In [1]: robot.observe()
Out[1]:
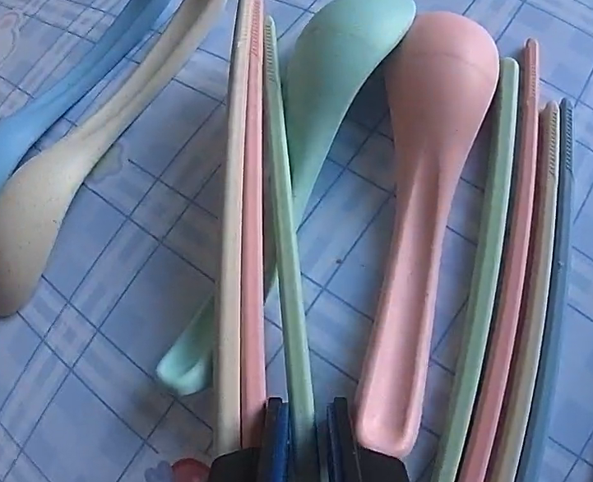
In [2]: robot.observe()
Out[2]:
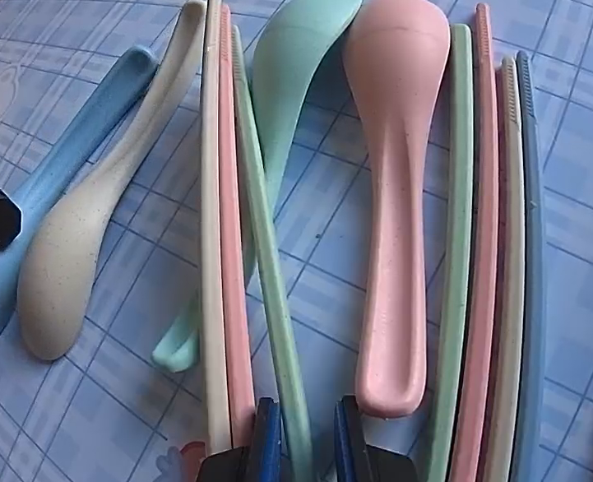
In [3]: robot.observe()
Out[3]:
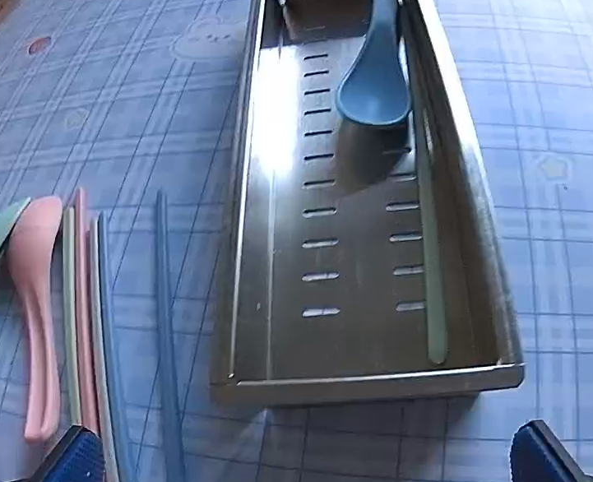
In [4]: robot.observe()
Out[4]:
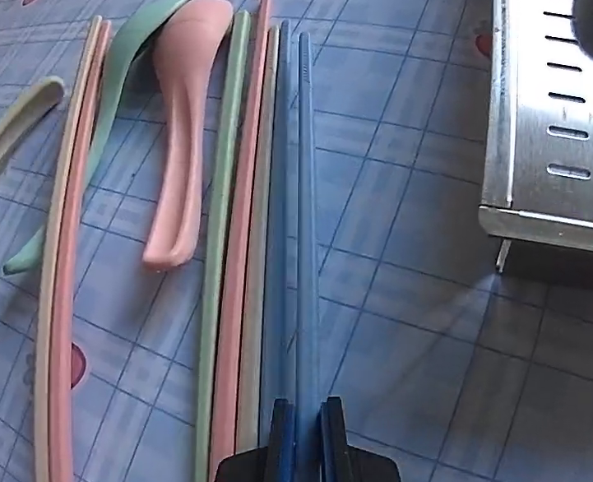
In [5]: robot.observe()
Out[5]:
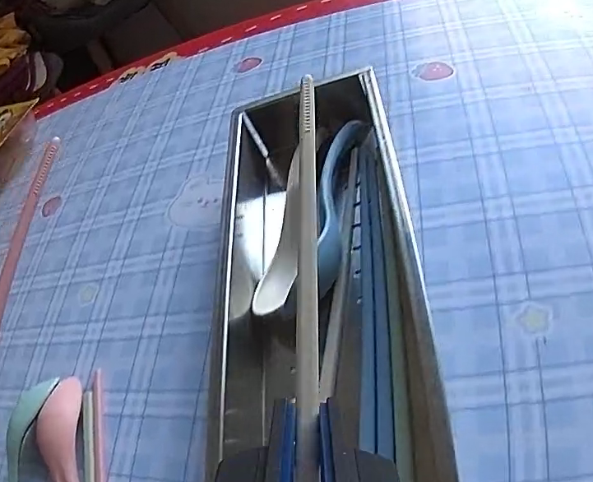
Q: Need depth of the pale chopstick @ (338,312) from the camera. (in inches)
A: 9.8 inches.
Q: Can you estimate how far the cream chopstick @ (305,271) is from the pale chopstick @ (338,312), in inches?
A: 3.0 inches.
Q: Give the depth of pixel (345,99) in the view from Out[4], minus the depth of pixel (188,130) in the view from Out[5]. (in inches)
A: -9.4 inches.
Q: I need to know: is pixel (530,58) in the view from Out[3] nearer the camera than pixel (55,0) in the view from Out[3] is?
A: Yes.
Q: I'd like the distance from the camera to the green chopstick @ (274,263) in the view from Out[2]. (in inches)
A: 5.4 inches.
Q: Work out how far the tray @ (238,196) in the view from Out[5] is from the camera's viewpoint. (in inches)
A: 11.2 inches.
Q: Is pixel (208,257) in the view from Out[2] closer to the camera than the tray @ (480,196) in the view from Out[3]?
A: Yes.
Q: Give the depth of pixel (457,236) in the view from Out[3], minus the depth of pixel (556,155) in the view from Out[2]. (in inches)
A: 2.7 inches.
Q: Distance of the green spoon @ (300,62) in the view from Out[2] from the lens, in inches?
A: 5.9 inches.
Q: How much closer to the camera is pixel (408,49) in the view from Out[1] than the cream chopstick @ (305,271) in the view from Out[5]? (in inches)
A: 1.4 inches.
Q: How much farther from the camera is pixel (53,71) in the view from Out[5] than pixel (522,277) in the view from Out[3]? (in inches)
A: 27.8 inches.
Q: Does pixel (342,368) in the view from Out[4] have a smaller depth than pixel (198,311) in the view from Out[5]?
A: Yes.
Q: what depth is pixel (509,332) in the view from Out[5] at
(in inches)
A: 8.5 inches.
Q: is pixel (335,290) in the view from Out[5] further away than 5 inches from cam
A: Yes.
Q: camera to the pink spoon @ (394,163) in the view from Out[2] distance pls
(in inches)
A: 5.6 inches.
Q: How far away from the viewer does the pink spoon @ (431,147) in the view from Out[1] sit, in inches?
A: 5.4 inches.
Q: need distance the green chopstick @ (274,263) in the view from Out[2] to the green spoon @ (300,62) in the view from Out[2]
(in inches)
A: 2.5 inches.
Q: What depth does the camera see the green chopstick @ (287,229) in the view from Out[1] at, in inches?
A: 5.2 inches.
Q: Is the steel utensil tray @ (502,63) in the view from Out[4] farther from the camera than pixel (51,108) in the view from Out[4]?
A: No.
